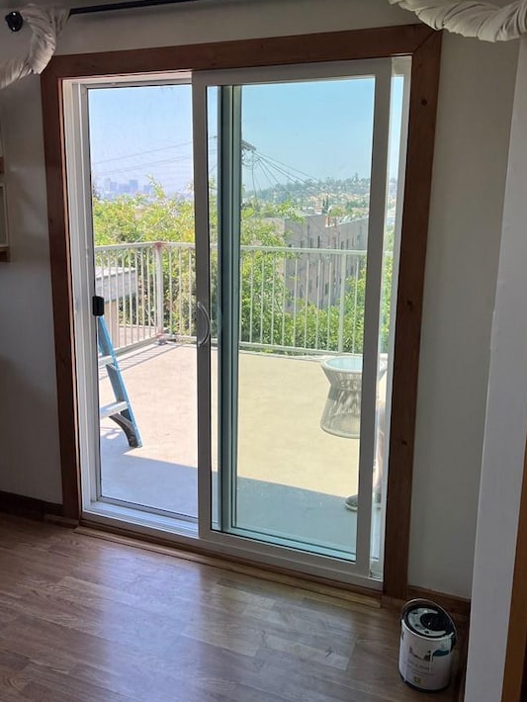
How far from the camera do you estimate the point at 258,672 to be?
2015 millimetres

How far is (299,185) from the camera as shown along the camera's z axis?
226cm

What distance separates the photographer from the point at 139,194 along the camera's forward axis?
11.0 ft

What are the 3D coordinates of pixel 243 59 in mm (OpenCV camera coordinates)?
(-74, -1091, 2127)

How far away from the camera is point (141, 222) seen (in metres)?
4.17

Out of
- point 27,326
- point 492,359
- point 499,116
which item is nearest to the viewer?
point 492,359

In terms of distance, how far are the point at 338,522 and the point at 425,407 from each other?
0.68m

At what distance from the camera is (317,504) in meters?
2.55

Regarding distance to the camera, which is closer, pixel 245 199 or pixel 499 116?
pixel 499 116

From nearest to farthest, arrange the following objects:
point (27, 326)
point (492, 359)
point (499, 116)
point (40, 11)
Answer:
point (492, 359)
point (499, 116)
point (40, 11)
point (27, 326)

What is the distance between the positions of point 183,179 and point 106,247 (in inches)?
53.0

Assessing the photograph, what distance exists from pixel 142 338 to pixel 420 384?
10.6ft

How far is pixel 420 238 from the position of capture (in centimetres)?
205

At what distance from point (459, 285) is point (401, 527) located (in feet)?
3.13

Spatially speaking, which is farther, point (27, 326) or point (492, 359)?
point (27, 326)

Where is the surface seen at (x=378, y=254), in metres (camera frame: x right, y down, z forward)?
(0.43, -0.36, 2.16)

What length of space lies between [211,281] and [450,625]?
1548 mm

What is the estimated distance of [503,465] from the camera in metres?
1.59

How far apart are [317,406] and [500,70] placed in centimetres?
142

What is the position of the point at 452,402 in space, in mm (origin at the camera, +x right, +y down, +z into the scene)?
(690, 188, 2140)

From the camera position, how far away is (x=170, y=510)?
293 centimetres

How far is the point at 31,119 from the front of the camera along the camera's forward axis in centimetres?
252

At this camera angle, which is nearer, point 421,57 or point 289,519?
point 421,57
